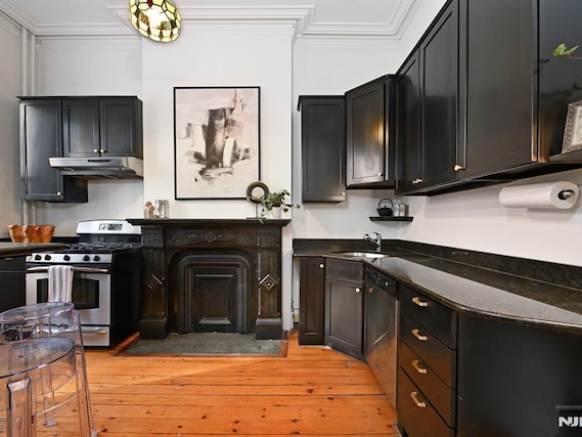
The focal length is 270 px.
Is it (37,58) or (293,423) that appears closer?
(293,423)

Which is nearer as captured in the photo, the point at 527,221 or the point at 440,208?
the point at 527,221

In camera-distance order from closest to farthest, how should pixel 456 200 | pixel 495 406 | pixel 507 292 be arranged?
pixel 495 406
pixel 507 292
pixel 456 200

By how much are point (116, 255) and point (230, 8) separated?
2.90 m

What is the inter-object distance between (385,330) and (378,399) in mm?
536

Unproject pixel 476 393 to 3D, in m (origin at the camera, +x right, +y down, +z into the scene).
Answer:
(0.75, 0.71, 1.11)

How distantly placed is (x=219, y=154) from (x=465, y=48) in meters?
2.46

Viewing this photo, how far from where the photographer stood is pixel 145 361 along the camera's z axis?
8.37 ft

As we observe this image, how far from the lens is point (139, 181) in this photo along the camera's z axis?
3.53m

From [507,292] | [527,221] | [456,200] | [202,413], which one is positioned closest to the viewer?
[507,292]

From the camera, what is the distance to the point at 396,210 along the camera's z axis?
3.20m

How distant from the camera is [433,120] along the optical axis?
6.44ft

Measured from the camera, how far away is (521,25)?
1.20 m

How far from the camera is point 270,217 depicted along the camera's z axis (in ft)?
10.2

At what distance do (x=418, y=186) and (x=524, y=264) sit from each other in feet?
2.90

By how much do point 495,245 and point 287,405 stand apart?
1790 mm

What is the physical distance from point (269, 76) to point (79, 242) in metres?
3.07

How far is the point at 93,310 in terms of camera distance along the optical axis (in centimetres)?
277

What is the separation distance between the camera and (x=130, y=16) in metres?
2.88

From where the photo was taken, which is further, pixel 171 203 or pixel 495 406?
pixel 171 203

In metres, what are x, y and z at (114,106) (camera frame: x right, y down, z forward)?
(-1.99, -1.26, 3.11)

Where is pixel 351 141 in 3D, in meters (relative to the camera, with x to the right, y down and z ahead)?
(0.64, -0.82, 2.92)

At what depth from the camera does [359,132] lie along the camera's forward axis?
283 centimetres
